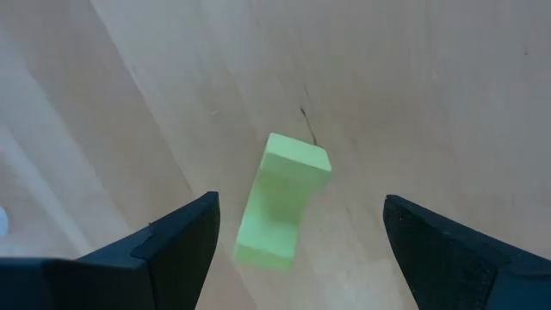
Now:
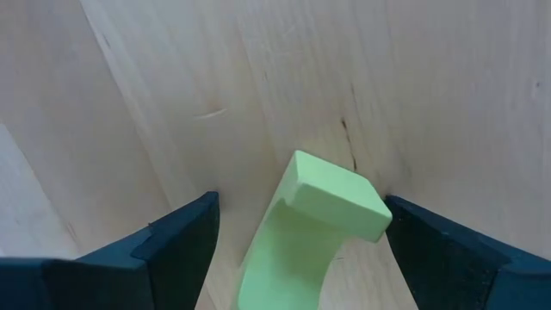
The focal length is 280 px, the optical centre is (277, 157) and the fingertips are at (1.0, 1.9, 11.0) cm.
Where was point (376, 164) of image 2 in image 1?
[329, 137]
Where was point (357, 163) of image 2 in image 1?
[316, 138]
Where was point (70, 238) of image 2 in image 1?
[118, 212]
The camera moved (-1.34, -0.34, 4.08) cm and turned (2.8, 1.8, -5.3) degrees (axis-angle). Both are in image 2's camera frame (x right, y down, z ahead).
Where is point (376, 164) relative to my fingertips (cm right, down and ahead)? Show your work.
In image 1: (329, 137)
Lens distortion: small
With the camera's turn undone = (329, 137) rotated by (-2.8, -1.8, 5.3) degrees = (321, 155)
Parallax in x = 321 - 376 = -55 px
Pixels from centre = 321 - 277 = 44 px
Depth = (focal length * move right - pixels from centre * move ahead) / parallax = (280 * (-1.34) - 44 * 4.08) / (-55) = (-375.2 - 179.52) / (-55) = -554.72 / (-55) = 10.1 cm
Right of the camera = (x - centre x) * depth / focal length = (376 - 277) * 10.1 / 280 = 3.6 cm
Down from the camera = (y - centre y) * depth / focal length = (164 - 157) * 10.1 / 280 = 0.3 cm
Offset = (right, down, depth) - fingertips = (3.6, 0.3, 10.1) - (1.0, 1.9, 11.0) = (2.6, -1.6, -0.9) cm
Is that point where the fingertips would close? no
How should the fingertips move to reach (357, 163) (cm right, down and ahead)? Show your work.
In image 1: (316, 138)
Lens distortion: small
With the camera's turn undone = (316, 138) rotated by (-2.8, -1.8, 5.3) degrees = (308, 155)
Parallax in x = 308 - 357 = -49 px
Pixels from centre = 308 - 277 = 31 px
Depth = (focal length * move right - pixels from centre * move ahead) / parallax = (280 * (-1.34) - 31 * 4.08) / (-49) = (-375.2 - 126.48) / (-49) = -501.68 / (-49) = 10.2 cm
Right of the camera = (x - centre x) * depth / focal length = (357 - 277) * 10.2 / 280 = 2.9 cm
Down from the camera = (y - centre y) * depth / focal length = (163 - 157) * 10.2 / 280 = 0.2 cm
Offset = (right, down, depth) - fingertips = (2.9, 0.2, 10.2) - (1.0, 1.9, 11.0) = (1.9, -1.7, -0.8) cm
Is that point where the fingertips would close? no
